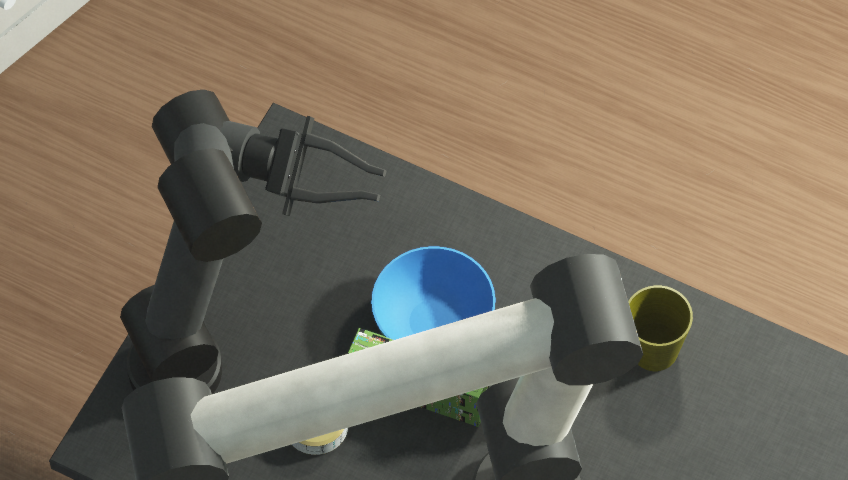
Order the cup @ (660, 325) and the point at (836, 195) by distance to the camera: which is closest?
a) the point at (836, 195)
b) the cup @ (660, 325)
b
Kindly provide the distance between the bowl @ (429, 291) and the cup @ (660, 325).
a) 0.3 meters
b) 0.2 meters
a
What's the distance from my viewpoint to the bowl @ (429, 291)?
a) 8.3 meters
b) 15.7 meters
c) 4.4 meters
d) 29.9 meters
c
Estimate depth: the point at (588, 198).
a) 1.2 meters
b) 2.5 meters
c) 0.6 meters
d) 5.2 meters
d
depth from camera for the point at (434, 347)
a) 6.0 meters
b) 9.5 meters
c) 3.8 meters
c
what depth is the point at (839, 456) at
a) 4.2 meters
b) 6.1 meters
a
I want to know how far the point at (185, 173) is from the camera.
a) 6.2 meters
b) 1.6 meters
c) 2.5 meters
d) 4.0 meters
d
